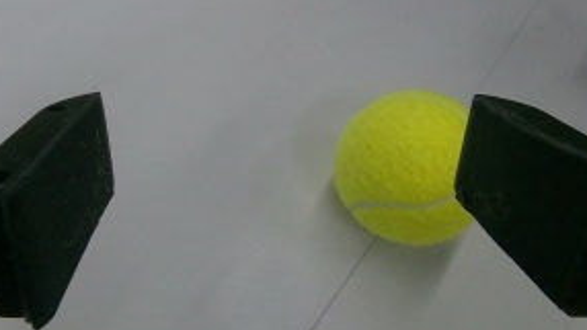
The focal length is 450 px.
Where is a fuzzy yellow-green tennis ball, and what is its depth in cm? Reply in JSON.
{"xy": [399, 144], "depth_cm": 16.8}
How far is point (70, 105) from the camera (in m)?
0.092
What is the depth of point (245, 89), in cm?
24.7
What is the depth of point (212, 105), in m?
0.238
